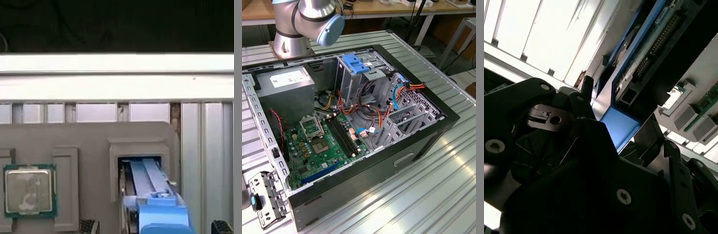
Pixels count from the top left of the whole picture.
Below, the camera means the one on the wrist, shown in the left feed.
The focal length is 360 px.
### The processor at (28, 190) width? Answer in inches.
It measures about 1.4 in.

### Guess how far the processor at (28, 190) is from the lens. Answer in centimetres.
Roughly 25.3 cm from the viewpoint.

